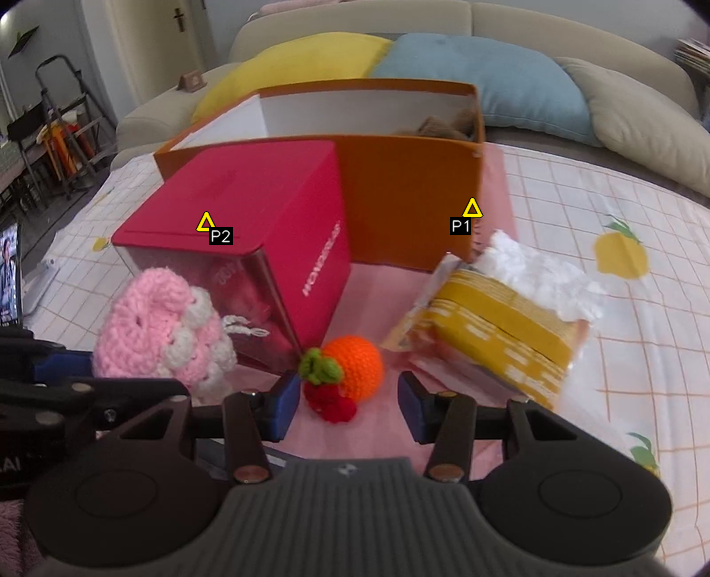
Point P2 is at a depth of 157 millimetres.
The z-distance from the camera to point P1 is 213 millimetres.
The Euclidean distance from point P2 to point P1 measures 169 millimetres.
